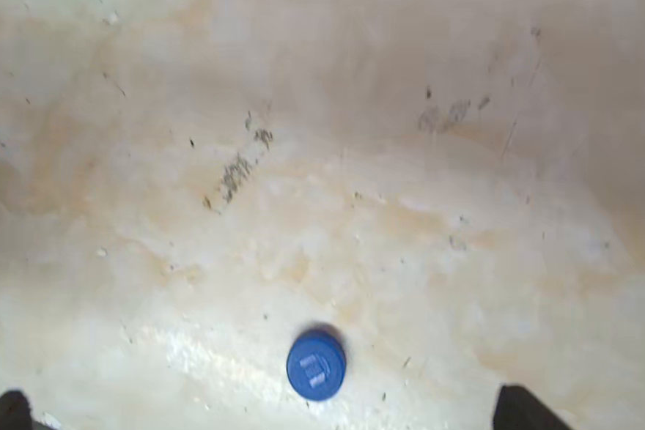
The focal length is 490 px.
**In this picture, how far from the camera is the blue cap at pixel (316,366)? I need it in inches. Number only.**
10.3

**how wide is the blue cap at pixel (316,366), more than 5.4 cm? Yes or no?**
no

